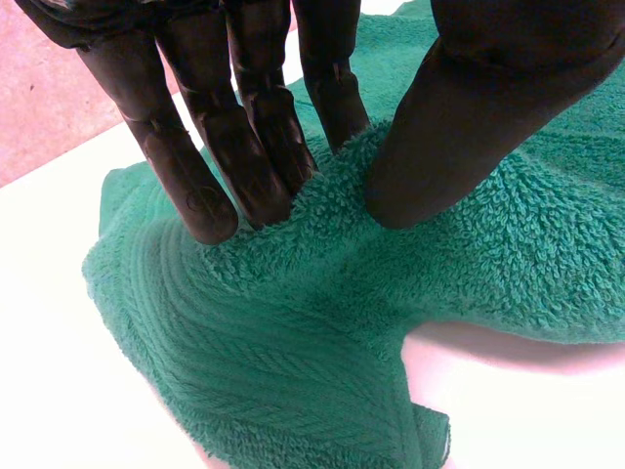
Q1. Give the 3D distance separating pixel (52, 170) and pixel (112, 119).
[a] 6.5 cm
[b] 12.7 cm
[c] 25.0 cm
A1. b

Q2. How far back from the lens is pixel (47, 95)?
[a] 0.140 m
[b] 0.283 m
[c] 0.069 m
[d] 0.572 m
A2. d

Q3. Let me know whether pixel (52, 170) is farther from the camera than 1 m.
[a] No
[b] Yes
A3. a

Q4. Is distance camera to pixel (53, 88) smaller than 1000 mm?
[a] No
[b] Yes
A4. b

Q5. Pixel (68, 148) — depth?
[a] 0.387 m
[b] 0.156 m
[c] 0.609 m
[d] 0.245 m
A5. c

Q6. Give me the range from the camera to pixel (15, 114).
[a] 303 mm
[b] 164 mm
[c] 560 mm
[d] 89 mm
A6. c

